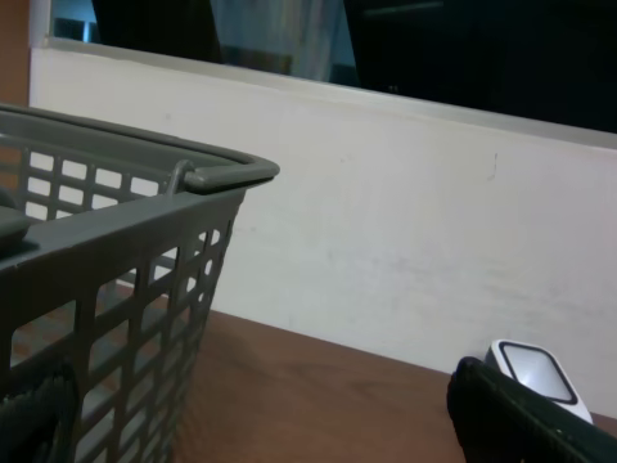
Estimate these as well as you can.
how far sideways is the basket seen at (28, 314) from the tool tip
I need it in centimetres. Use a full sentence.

The side-to-side move that centers the gripper on the basket seen at (28, 314) is 4.9 cm left.

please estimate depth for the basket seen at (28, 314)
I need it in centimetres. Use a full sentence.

In camera coordinates, the basket seen at (28, 314) has a depth of 8.9 cm.

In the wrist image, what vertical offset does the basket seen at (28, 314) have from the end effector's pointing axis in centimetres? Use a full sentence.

In the gripper frame, the vertical correction needed to align with the basket seen at (28, 314) is 1.7 cm up.

